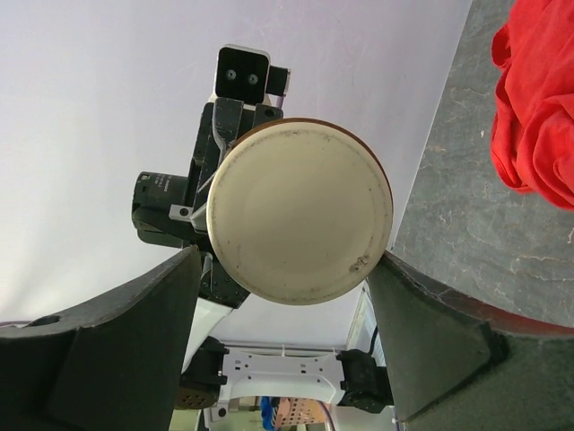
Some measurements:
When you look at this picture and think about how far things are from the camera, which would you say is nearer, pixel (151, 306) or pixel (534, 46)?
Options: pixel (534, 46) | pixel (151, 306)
pixel (151, 306)
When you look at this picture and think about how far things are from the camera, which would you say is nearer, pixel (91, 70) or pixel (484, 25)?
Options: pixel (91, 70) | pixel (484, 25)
pixel (484, 25)
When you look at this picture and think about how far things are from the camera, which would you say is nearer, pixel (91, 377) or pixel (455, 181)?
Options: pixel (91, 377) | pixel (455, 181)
pixel (91, 377)
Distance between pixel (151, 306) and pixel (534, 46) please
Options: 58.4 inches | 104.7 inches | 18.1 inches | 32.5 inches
18.1 inches
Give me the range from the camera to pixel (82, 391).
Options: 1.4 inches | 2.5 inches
2.5 inches
